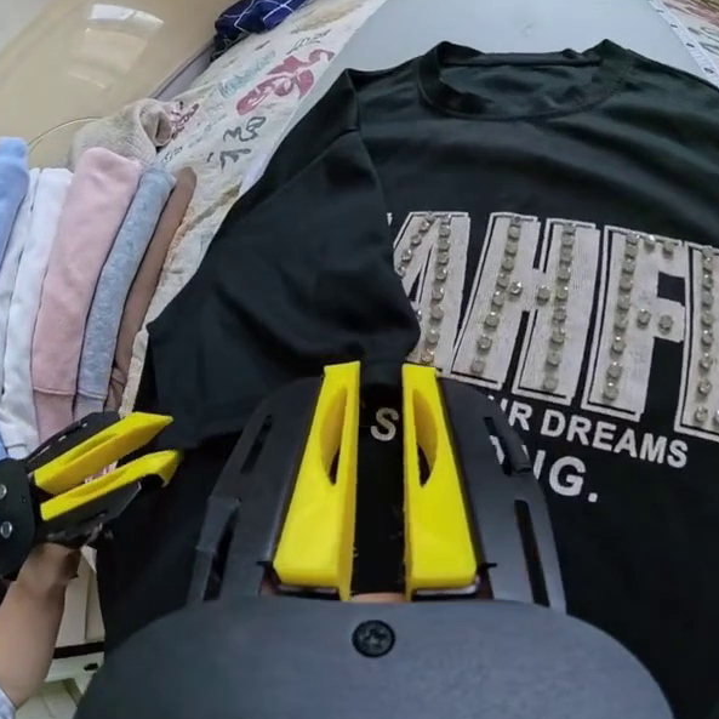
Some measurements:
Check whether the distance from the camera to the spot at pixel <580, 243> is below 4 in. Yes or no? No.
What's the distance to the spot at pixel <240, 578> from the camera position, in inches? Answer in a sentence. From where the picture was taken, the spot at pixel <240, 578> is about 2.3 in away.
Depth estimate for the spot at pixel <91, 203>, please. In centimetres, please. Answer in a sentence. The camera is separated from the spot at pixel <91, 203> by 35.7 cm.
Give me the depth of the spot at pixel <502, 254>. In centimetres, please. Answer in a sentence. The camera is separated from the spot at pixel <502, 254> by 19.2 cm.
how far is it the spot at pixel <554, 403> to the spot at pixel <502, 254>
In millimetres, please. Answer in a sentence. The Euclidean distance from the spot at pixel <554, 403> to the spot at pixel <502, 254> measures 95 mm.
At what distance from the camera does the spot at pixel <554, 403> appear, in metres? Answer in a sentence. In camera coordinates, the spot at pixel <554, 403> has a depth of 0.153 m.
